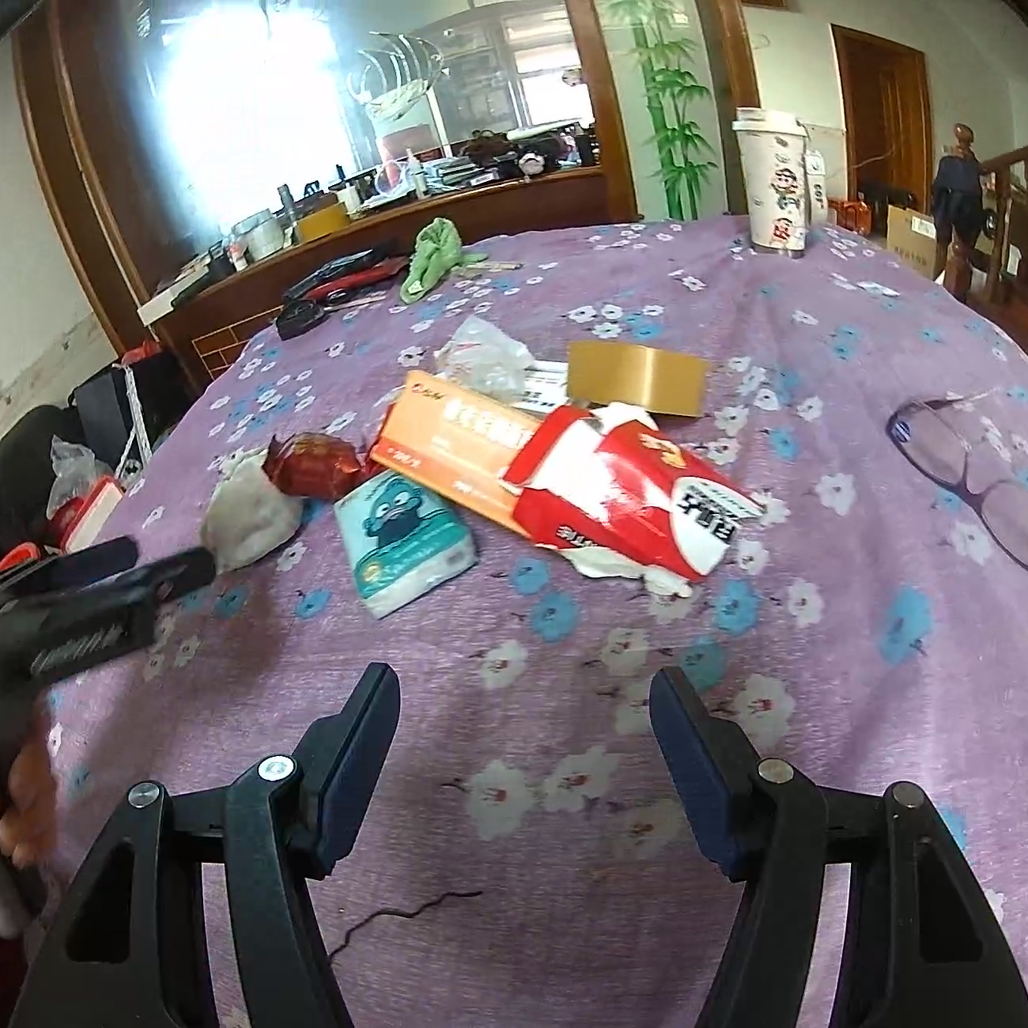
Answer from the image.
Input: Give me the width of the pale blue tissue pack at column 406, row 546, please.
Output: 53 mm.
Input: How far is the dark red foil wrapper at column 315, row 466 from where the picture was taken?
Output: 247 mm.
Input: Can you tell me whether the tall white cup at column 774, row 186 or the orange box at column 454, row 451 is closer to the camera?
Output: The orange box.
